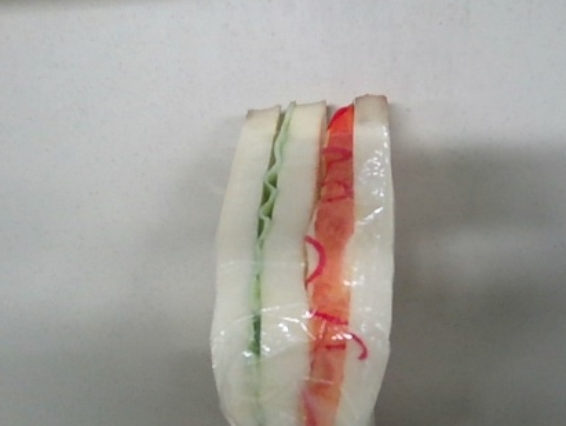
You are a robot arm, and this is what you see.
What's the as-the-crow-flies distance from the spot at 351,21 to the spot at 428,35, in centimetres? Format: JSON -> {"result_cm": 2.7}
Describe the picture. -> A sandwich with white bread and green and red-orange fillings, in clear plastic wrap, is seen against a plain pale grey surface.
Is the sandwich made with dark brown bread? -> No, the bread is white.
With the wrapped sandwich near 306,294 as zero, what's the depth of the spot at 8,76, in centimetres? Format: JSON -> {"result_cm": 6.6}
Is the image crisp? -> No, it looks a bit soft and grainy, with fine detail lost.
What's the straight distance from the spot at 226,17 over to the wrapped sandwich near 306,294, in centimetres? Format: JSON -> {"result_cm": 10.5}
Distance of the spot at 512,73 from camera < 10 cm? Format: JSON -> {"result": false}
